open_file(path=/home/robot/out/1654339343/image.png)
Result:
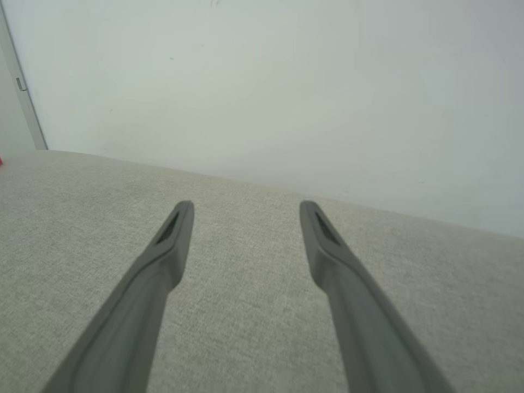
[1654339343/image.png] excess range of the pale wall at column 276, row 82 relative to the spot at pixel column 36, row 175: 11.5 centimetres
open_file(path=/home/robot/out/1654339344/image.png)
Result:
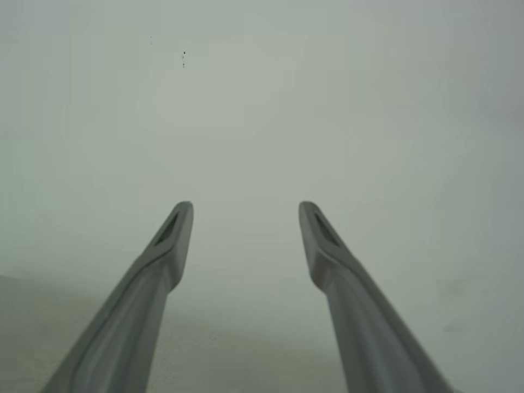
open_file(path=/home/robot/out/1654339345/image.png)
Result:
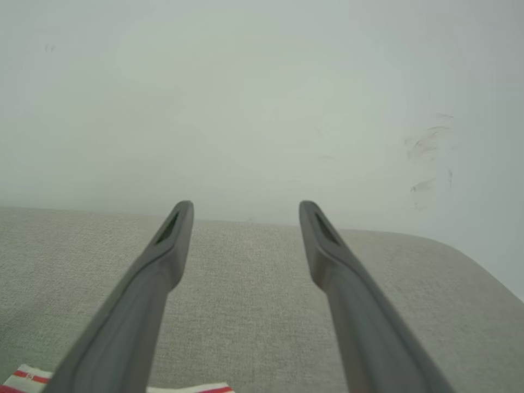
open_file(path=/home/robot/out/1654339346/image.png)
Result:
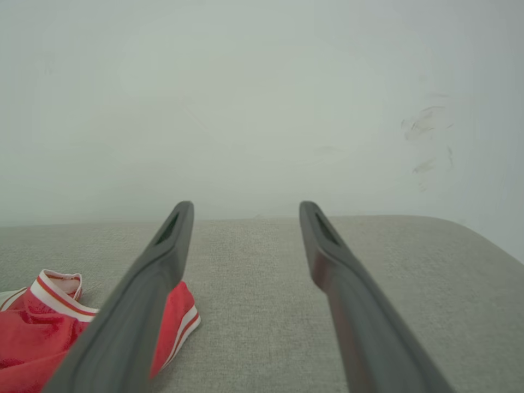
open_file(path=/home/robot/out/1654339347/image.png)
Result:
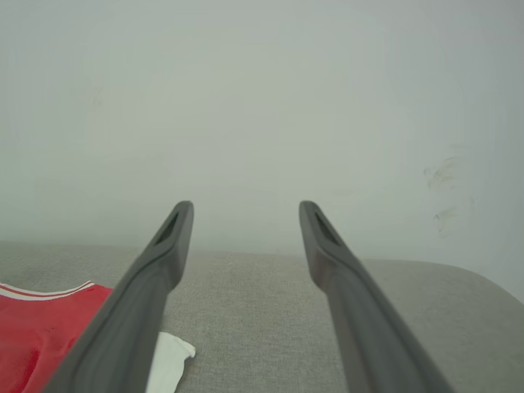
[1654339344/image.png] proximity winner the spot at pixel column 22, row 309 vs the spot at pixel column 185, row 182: the spot at pixel column 22, row 309
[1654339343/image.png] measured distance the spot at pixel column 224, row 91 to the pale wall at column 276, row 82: 10.7 centimetres
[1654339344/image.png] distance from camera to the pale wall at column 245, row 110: 58.8 centimetres
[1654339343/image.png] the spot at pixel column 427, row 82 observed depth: 40.2 centimetres
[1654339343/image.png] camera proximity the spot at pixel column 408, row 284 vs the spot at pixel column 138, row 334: the spot at pixel column 138, row 334
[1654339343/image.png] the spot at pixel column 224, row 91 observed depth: 51.5 centimetres
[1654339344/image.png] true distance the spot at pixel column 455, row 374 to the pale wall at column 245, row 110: 75.9 centimetres
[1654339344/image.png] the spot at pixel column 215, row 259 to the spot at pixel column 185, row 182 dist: 19.6 centimetres
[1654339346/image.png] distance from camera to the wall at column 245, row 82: 50.7 centimetres
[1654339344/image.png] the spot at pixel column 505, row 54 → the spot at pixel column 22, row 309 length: 101.2 centimetres
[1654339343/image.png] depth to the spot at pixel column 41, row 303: 16.7 centimetres
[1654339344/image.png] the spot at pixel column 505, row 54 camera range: 52.1 centimetres
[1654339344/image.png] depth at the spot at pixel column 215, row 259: 62.6 centimetres
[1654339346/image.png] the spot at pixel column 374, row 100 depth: 53.0 centimetres
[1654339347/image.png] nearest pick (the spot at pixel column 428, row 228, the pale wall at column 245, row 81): the pale wall at column 245, row 81
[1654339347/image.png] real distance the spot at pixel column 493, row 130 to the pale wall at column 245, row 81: 51.0 centimetres
